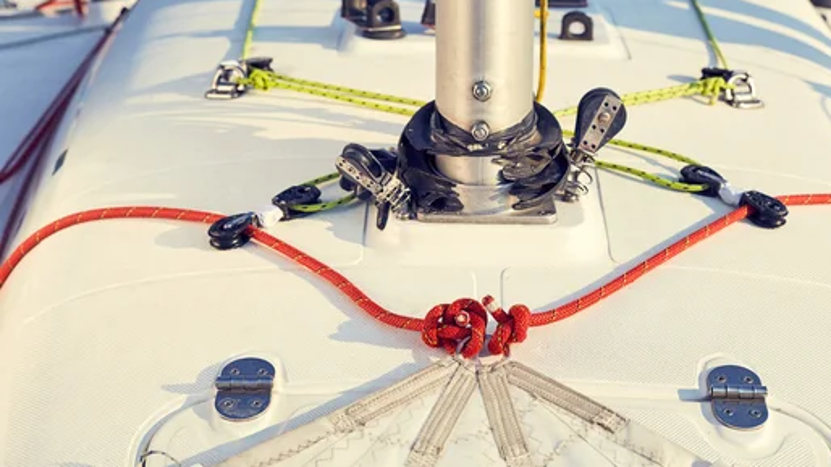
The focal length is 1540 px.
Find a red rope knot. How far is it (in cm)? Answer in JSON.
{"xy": [456, 327], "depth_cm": 126.1}
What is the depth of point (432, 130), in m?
1.335
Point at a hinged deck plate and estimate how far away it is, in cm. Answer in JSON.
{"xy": [738, 396], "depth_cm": 125.8}
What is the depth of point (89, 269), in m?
1.380
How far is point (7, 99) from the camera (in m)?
1.991
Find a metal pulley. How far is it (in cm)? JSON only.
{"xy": [592, 136], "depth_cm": 139.4}
